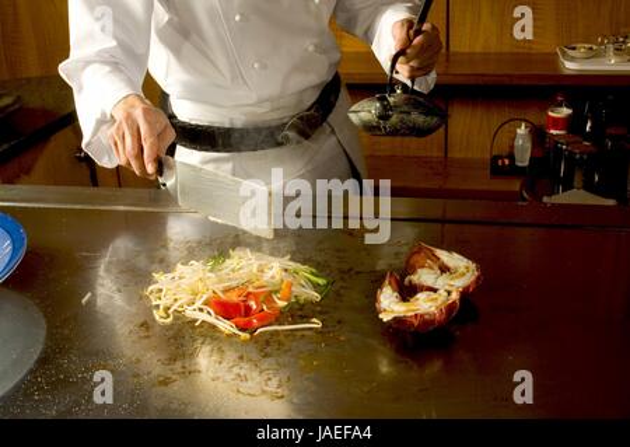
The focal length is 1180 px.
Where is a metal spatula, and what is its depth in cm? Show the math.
Position in the image: (219, 195)
Edges: (158, 168), (272, 220)
Span in the image = √((272 - 158)² + (220 - 168)²) = 125 px
Real span ≈ 17.8 cm
Distance = focal length · real span / span in the image = 1180 · 17.8 / 125 = 168.0 cm
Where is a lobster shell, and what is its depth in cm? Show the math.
Position in the image: (415, 287)
Edges: (388, 324), (462, 257)
Span in the image = √((462 - 388)² + (324 - 257)²) = 100 px
Real span ≈ 13.5 cm
Distance = focal length · real span / span in the image = 1180 · 13.5 / 100 = 159.3 cm
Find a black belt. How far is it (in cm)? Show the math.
Position in the image: (259, 133)
Edges: (177, 143), (333, 108)
Span in the image = √((333 - 177)² + (143 - 108)²) = 160 px
Real span ≈ 28.2 cm
Distance = focal length · real span / span in the image = 1180 · 28.2 / 160 = 208.0 cm
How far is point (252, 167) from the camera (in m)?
2.087
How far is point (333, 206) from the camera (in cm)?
180.8
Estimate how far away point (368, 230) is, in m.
1.764
